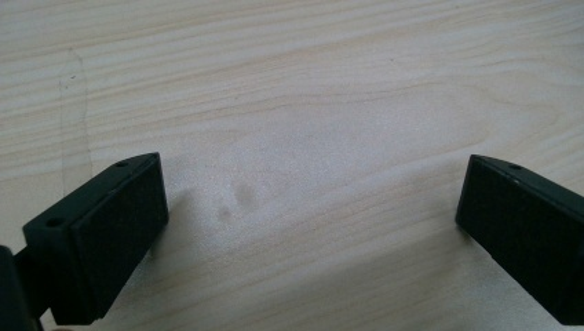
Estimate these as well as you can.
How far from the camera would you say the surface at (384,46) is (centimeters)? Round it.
~13 centimeters.
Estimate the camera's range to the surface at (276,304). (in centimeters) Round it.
~9 centimeters.
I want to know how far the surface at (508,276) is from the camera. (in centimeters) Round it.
~9 centimeters.
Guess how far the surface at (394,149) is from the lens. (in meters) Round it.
~0.11 meters.
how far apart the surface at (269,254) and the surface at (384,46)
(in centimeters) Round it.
~10 centimeters.
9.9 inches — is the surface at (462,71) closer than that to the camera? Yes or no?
Yes.
